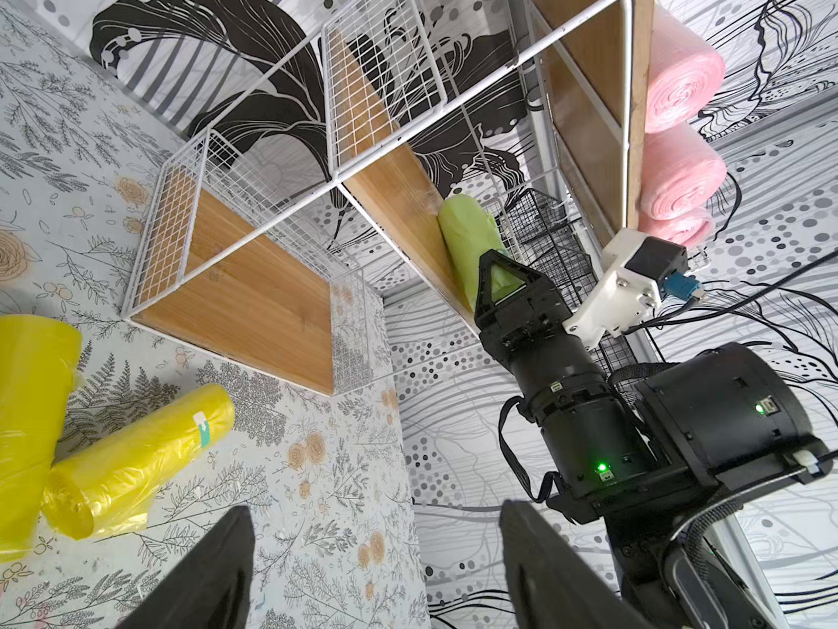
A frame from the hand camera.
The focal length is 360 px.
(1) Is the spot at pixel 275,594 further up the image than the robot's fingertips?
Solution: No.
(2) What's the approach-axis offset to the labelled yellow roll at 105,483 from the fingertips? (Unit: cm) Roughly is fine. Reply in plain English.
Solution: Counting only the direction the gripper points, the labelled yellow roll at 105,483 is ahead of the jaw tips by 10 centimeters.
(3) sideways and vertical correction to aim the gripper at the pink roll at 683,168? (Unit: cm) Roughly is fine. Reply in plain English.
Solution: Before approaching the pink roll at 683,168, the arm must first move 22 centimeters right and 6 centimeters up.
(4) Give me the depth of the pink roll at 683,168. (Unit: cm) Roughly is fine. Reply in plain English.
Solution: Seen from the camera, the pink roll at 683,168 lies at a depth of 25 centimeters.
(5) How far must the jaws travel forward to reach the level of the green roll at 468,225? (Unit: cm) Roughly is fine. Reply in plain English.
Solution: Ignoring sideways offset, the green roll at 468,225 is ahead of the fingertips along the approach axis by 34 centimeters.
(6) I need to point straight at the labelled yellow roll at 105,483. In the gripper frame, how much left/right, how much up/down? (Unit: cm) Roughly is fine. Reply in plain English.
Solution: To center the labelled yellow roll at 105,483 on the tool axis, the gripper moves 17 centimeters left and 11 centimeters down.
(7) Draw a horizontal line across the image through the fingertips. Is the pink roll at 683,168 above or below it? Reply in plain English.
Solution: In the image, the pink roll at 683,168 is above the fingertips.
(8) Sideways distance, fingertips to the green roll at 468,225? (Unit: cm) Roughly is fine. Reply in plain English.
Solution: The arm's lateral step to align the jaws with the green roll at 468,225 is 11 centimeters right.
